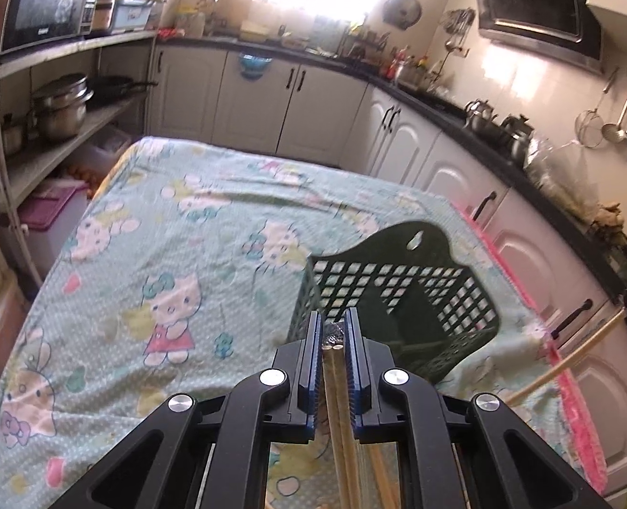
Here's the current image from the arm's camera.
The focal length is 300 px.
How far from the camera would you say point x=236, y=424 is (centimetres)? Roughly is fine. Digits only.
6
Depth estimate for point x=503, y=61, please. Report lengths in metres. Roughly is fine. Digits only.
1.13
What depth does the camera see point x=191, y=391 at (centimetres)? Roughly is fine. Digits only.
23
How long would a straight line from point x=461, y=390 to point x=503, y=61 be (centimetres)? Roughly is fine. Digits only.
174
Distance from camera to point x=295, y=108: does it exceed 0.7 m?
Yes
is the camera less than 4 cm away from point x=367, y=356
No
